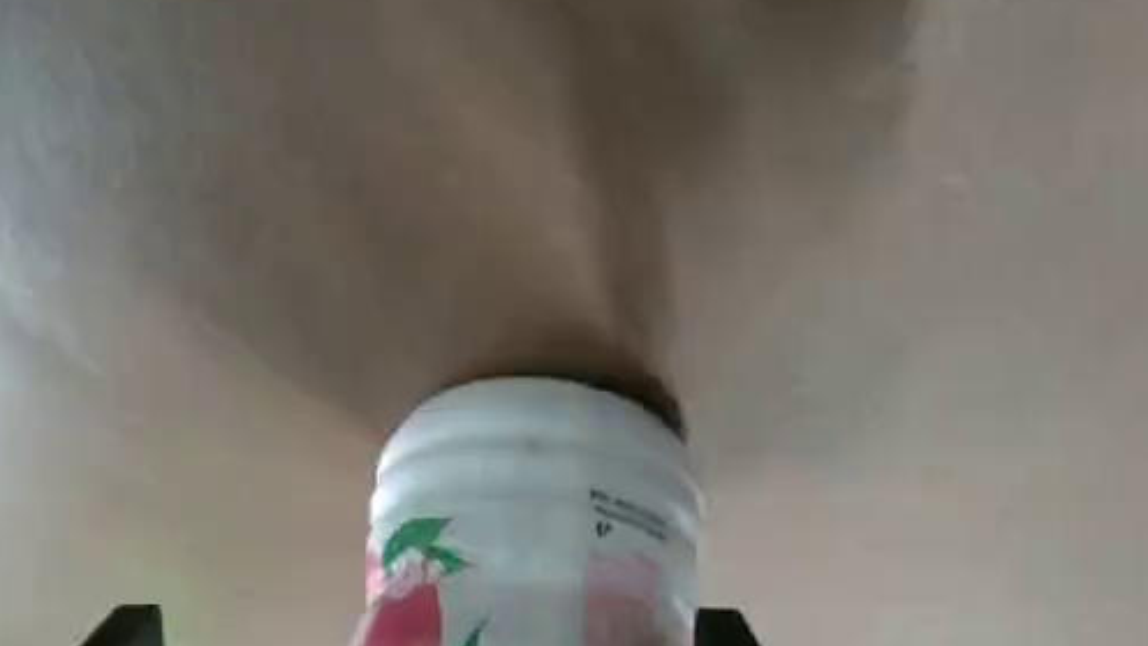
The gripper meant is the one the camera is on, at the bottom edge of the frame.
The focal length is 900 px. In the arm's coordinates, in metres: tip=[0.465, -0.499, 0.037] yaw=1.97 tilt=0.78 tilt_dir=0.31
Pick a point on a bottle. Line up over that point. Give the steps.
Bottle: pixel (524, 619)
Spot straight below the gripper: (461, 407)
Error right in the picture ≈ 0.015 m
Error up in the picture ≈ 0.023 m, after correcting for the viewing angle (in raw pixels, the point is below the landing spot)
Picture right, in the arm's axes = (cos(yaw), sin(yaw)) = (cos(1.97), sin(1.97)) = (-0.389, 0.921)
Picture up, in the arm's axes = (-sin(yaw), cos(yaw)) = (-0.921, -0.389)
Move = error right · picture right + error up · picture up = 0.015 · (-0.389, 0.921) + 0.023 · (-0.921, -0.389) = (-0.027, 0.005) m
New position = tip + move = (0.465, -0.499) + (-0.027, 0.005) = (0.438, -0.494) m
Length of the move = √((-0.027)² + 0.005²) = 0.027 m
Lined up before the move (within 0.02 m)? 0.027 ≥ 0.02, so no
